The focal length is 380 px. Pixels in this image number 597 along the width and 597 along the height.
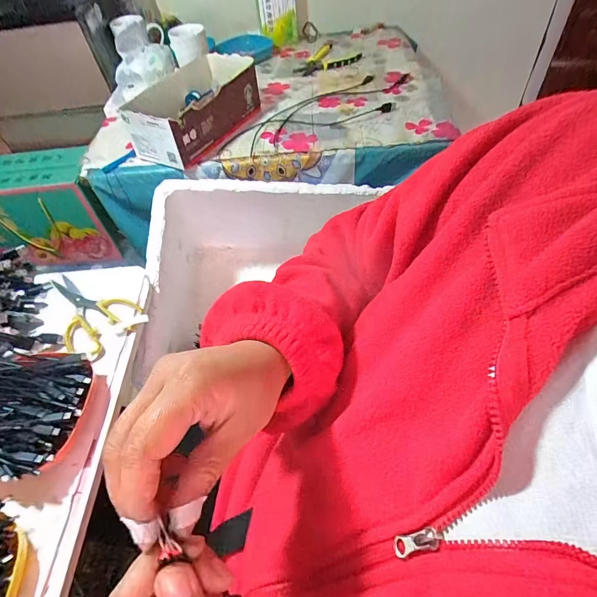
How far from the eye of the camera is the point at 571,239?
178 millimetres

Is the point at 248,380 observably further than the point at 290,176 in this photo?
No

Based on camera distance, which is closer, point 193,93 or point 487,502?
point 487,502

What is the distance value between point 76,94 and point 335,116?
1.849 feet

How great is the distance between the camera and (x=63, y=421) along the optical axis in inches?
15.16

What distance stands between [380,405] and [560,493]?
0.101 metres

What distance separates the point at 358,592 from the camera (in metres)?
0.225

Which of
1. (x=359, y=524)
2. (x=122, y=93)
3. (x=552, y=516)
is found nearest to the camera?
(x=552, y=516)

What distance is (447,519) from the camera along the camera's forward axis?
20.7 centimetres

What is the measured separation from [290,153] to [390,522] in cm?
62.8

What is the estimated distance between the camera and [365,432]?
0.249 meters

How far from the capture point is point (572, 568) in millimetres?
157

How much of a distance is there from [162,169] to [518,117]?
613 millimetres

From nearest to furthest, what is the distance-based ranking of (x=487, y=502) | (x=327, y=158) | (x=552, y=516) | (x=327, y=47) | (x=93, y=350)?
(x=552, y=516), (x=487, y=502), (x=93, y=350), (x=327, y=158), (x=327, y=47)

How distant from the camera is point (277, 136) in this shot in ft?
2.403

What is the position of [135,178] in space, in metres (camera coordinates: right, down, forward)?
(-0.306, -0.225, 0.711)

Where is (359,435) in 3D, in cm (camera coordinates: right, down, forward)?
(4.1, 9.1, 25.2)

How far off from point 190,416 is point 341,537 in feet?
0.464

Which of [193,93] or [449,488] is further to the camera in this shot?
[193,93]

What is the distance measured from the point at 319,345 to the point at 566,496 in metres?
0.159

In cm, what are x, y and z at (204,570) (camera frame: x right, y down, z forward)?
(-4.6, 13.3, 18.5)

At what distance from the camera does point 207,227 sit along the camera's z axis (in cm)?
71.2

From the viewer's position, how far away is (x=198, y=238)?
2.407 feet
